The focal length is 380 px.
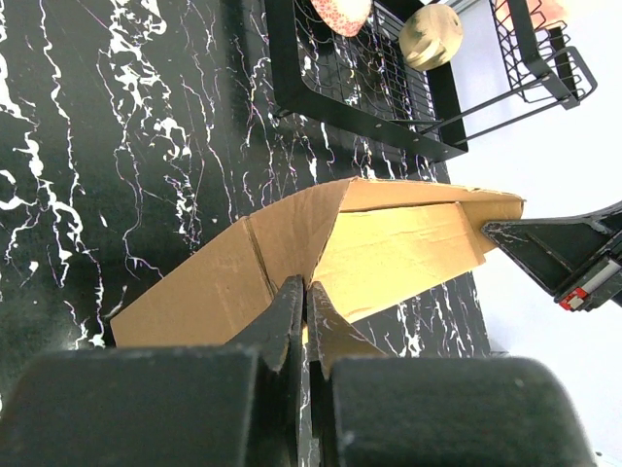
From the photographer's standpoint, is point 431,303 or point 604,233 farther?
point 431,303

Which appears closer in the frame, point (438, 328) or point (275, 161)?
point (275, 161)

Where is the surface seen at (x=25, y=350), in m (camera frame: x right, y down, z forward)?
(-0.197, 0.078, 0.258)

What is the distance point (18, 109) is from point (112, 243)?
121 millimetres

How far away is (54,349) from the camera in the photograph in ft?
0.884

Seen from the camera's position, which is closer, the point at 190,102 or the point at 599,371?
the point at 190,102

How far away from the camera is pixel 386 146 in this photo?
628 mm

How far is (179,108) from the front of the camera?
15.00 inches

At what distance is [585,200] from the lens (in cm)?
65.2

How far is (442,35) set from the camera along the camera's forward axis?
0.635 meters

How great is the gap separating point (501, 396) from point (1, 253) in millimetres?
326

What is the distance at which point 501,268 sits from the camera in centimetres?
76.3

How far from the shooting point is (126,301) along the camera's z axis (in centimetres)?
30.9

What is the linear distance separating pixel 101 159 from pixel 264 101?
0.213m

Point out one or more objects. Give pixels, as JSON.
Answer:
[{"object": "box", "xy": [398, 243]}]

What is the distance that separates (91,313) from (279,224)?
21.5 centimetres

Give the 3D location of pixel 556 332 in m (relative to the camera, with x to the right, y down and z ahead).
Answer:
(0.457, 0.178, 0.703)

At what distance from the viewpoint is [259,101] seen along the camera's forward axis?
1.499 ft
